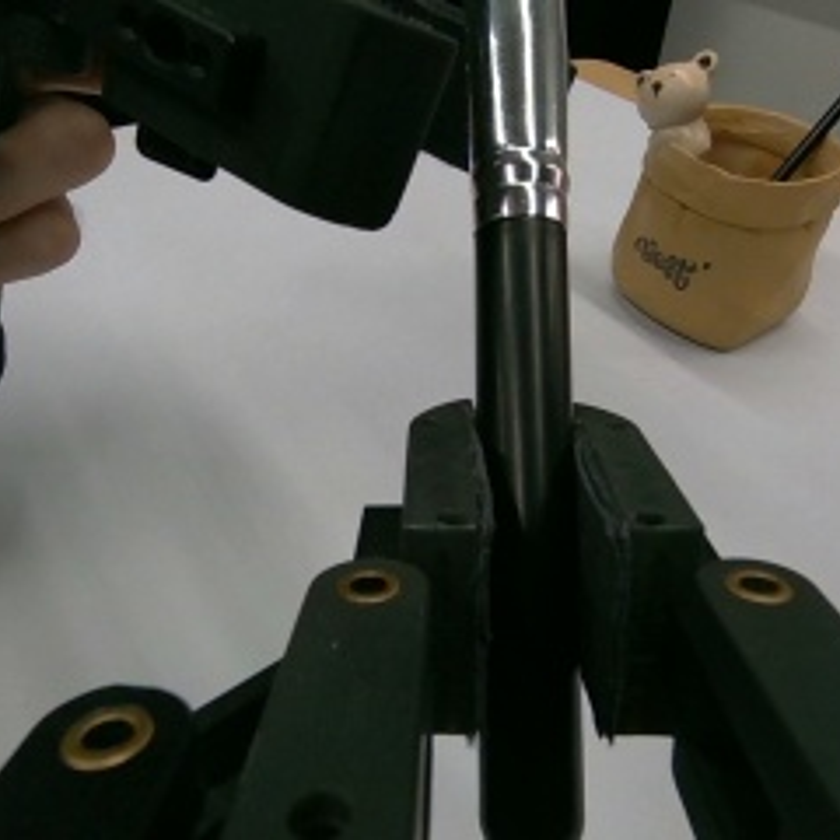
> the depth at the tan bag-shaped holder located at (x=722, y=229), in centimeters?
roughly 29.1 cm
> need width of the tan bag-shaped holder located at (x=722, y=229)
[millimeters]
roughly 74 mm
